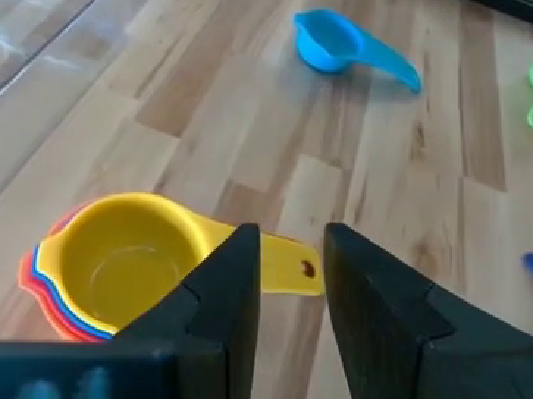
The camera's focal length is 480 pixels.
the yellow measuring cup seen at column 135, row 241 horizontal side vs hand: left
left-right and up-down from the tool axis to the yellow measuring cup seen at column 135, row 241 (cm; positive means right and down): -7.4, 7.0
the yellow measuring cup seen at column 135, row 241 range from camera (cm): 25.3
